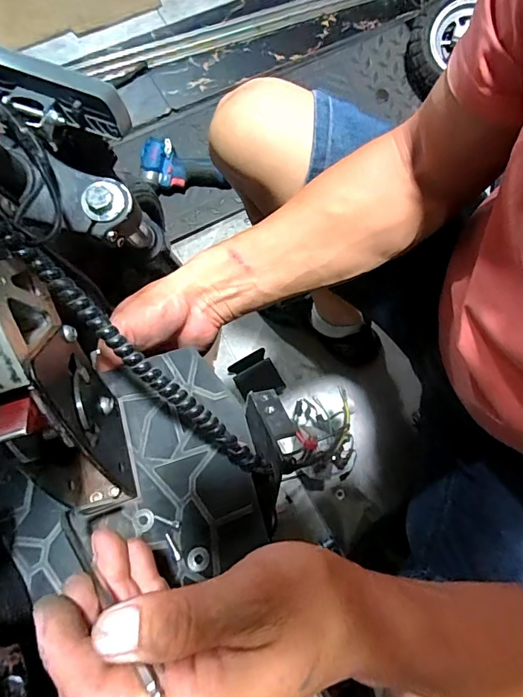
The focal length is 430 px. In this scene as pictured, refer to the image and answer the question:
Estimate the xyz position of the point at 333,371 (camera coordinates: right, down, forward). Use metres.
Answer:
(0.143, 0.041, 0.821)

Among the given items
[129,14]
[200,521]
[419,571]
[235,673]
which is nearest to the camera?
[235,673]

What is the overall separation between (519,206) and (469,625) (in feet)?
0.805

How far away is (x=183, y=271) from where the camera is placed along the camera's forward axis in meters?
0.398

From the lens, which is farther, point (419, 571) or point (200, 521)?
point (419, 571)

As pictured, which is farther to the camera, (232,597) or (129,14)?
(129,14)

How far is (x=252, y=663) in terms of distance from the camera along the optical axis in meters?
0.186

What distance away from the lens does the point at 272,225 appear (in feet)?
1.292

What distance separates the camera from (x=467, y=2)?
852 mm

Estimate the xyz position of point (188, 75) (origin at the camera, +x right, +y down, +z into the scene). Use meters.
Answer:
(-0.163, -0.632, 0.980)

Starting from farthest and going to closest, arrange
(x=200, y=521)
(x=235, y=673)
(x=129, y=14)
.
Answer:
(x=129, y=14) → (x=200, y=521) → (x=235, y=673)

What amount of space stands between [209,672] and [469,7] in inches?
47.55

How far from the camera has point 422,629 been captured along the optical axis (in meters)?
0.212

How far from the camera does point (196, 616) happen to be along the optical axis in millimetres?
190

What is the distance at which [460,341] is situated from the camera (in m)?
0.361

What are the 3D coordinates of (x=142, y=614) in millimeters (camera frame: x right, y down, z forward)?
(-47, 109, 193)

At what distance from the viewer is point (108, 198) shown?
32.4 cm

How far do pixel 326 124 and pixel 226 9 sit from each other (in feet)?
3.004

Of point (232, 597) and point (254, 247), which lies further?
point (254, 247)

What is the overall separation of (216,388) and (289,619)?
201mm

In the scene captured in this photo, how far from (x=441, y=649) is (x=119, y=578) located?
0.552 ft

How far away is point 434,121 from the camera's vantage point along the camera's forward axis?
0.309m

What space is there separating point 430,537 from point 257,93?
0.459m
